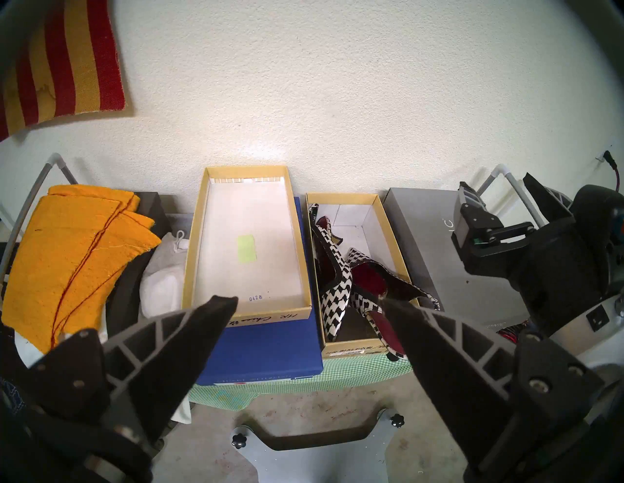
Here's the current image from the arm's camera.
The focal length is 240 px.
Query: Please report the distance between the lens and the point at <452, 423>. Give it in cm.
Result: 6 cm
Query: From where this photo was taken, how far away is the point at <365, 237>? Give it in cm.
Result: 51 cm
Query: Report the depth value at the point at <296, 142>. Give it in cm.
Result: 41 cm
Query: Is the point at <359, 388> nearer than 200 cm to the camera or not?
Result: yes
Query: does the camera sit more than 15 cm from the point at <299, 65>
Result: yes
